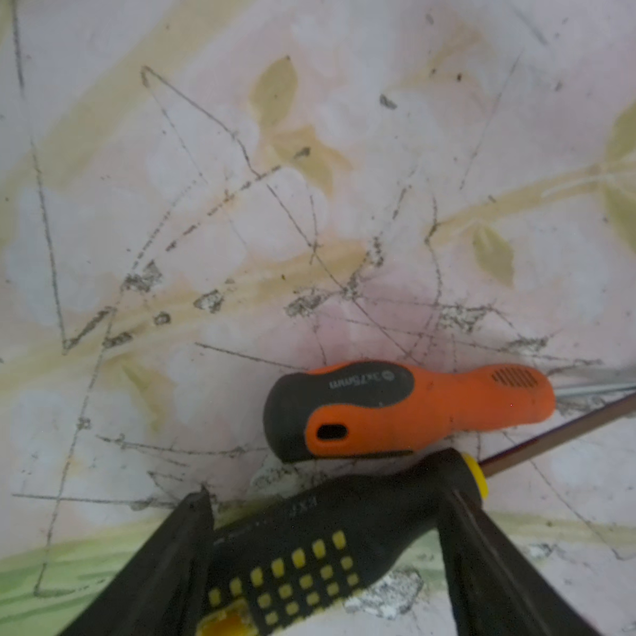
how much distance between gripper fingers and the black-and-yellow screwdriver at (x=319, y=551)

Around 0.3in, I'd say.

